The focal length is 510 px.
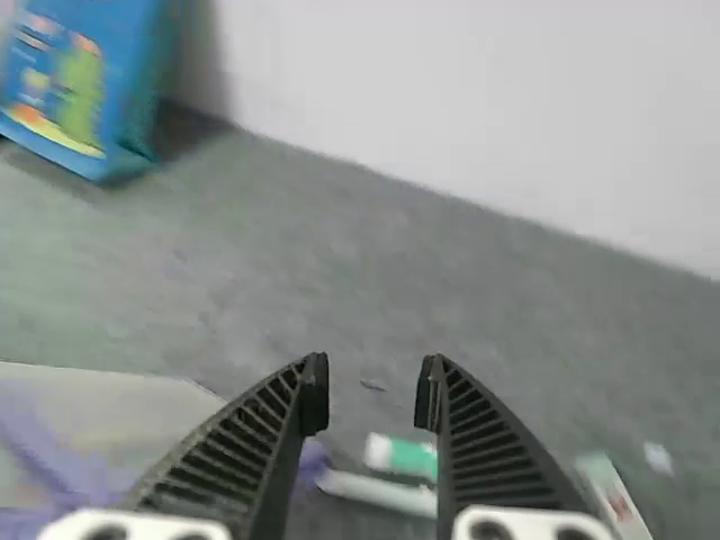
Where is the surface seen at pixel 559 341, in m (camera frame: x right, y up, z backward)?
(0.143, -0.053, -0.357)

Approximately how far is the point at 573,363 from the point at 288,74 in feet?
1.233

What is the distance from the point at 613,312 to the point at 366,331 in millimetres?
178

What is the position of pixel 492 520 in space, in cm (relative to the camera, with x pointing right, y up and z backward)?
(2.0, -3.8, -7.6)

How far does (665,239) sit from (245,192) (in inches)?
14.77

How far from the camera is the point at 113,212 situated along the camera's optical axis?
486 mm

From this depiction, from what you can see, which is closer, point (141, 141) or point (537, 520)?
point (537, 520)

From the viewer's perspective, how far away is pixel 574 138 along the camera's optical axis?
42.6 cm

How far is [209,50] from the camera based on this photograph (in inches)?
21.23

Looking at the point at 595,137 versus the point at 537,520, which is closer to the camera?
the point at 537,520

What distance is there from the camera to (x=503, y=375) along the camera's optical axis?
345 mm

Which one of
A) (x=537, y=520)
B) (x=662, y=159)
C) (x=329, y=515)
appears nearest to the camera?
(x=537, y=520)

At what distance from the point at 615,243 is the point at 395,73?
0.811 ft

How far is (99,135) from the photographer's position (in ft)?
1.638

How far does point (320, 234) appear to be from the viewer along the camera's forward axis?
17.44 inches

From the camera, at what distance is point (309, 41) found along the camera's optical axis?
475 millimetres

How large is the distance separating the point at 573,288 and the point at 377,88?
251 millimetres

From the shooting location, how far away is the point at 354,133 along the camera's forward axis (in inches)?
20.67

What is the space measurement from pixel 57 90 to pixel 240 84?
0.585 feet

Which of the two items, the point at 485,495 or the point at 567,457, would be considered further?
the point at 567,457

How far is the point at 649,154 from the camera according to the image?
1.329ft

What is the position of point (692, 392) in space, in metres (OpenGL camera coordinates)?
(0.216, -0.080, -0.326)

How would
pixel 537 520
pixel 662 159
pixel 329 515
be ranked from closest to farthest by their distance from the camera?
1. pixel 537 520
2. pixel 329 515
3. pixel 662 159
